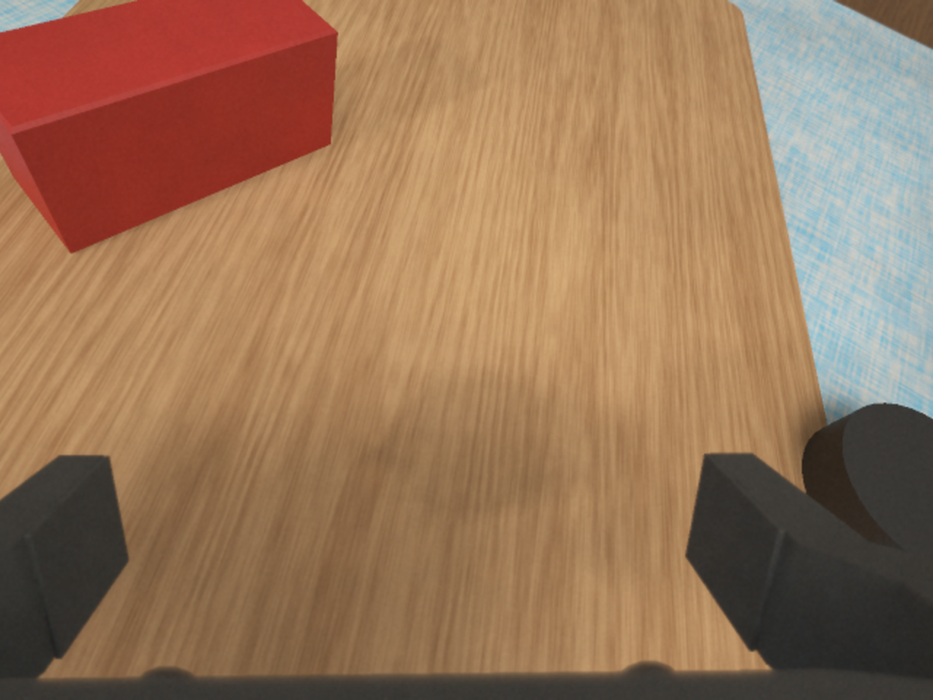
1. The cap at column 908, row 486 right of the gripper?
Yep
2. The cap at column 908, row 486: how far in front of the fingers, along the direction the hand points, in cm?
5cm
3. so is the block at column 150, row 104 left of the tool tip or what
Yep
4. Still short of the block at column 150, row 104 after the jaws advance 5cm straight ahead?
Yep
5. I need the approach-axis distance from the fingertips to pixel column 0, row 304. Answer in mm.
70mm
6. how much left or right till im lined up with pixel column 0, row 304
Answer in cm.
11cm left
